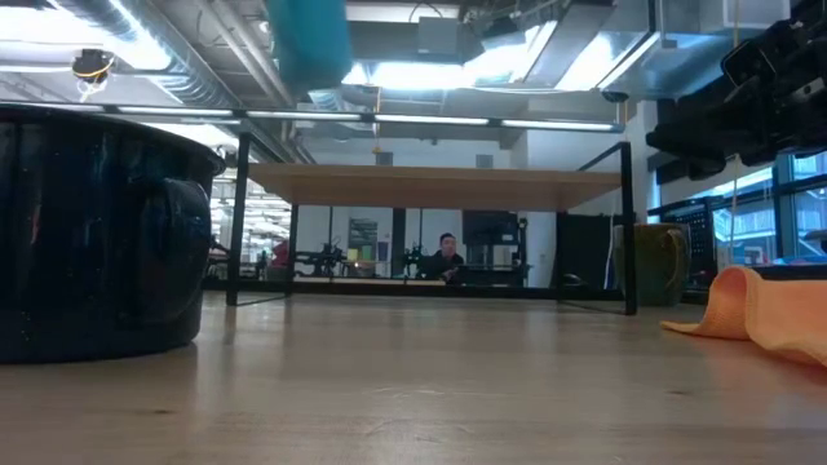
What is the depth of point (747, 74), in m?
0.387
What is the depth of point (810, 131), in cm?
30.1
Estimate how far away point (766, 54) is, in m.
0.360
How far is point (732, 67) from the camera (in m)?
0.400
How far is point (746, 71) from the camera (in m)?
0.387
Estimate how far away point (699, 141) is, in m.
0.361
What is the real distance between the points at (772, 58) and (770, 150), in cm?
7.7
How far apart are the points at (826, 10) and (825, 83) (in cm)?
15.3
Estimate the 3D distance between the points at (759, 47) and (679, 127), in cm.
9.4
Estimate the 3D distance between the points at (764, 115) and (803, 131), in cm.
3.4
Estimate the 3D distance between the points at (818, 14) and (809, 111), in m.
0.136
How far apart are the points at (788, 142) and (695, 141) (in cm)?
7.1
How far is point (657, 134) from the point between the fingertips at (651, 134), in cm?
1.2
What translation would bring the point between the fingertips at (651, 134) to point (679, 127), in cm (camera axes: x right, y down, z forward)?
1.4, -0.3, -1.8
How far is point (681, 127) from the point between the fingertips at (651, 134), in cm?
2.4
